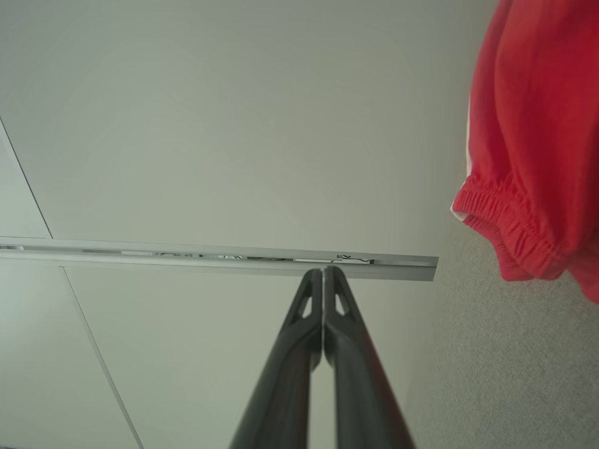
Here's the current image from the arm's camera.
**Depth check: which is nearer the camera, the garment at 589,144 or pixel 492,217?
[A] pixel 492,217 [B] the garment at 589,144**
B

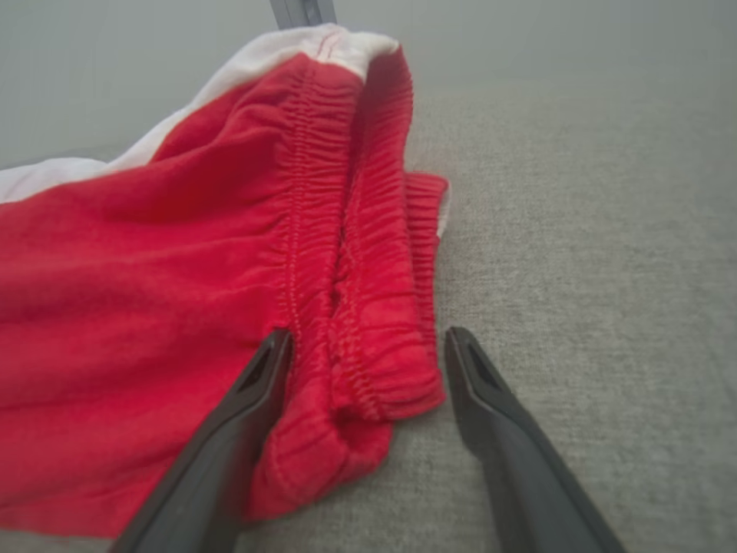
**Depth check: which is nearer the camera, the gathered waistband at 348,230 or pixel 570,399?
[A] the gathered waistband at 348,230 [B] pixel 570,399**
B

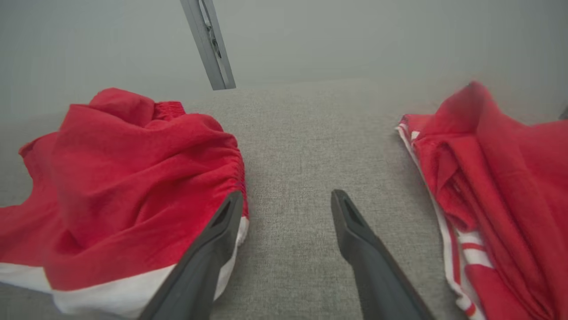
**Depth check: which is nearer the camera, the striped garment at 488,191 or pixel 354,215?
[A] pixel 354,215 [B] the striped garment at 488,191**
A

